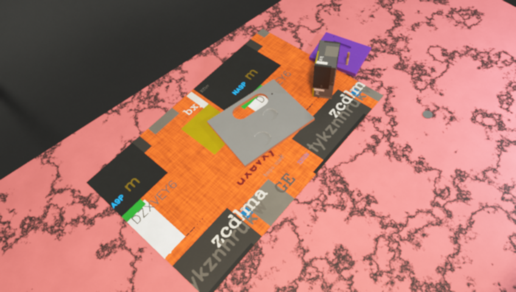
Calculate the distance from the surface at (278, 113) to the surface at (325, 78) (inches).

5.0

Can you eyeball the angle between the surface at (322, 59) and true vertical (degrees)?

90

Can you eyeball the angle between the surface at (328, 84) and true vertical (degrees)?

0

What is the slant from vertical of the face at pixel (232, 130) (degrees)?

90

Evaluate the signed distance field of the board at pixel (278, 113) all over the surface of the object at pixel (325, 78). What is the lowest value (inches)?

1.5

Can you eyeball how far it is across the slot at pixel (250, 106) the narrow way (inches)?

1.5

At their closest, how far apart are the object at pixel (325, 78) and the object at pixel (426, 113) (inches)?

7.8

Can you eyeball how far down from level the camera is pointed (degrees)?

59

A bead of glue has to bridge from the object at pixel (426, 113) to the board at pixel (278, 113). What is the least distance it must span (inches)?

9.2

